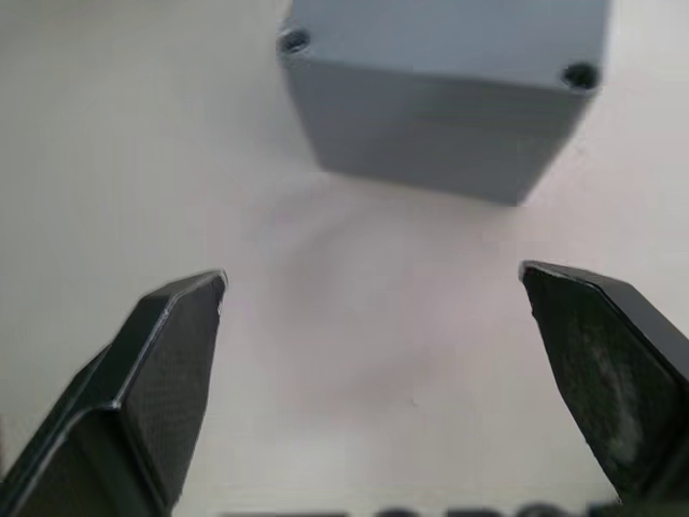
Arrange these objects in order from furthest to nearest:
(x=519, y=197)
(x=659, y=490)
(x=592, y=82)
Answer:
(x=519, y=197) > (x=592, y=82) > (x=659, y=490)

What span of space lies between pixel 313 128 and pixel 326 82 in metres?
0.023

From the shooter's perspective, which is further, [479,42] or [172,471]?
[479,42]

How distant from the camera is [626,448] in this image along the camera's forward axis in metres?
0.066

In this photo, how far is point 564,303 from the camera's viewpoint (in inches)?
3.23

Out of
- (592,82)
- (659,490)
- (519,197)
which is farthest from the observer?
(519,197)

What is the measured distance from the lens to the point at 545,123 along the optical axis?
10.2cm

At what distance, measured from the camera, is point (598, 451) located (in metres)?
0.072

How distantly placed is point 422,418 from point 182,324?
7.2 cm

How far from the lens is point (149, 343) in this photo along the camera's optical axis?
65mm

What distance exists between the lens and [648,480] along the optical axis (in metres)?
0.061

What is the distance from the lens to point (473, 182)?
135 mm

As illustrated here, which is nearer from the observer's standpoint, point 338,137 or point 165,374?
point 165,374

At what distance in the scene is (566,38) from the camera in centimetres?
9.6

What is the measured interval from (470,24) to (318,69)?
39 mm

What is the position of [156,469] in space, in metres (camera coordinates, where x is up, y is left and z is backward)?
(-0.033, 0.029, -0.064)

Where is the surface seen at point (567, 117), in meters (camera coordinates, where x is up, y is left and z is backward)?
(0.032, -0.053, -0.098)

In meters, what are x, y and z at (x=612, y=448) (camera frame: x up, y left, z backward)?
(-0.032, -0.044, -0.069)

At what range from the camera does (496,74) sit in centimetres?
9.5

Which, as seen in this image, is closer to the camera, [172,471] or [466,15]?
[172,471]

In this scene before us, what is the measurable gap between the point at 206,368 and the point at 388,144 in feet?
0.275

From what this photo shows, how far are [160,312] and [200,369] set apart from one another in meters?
0.017

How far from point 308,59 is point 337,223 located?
2.23 inches
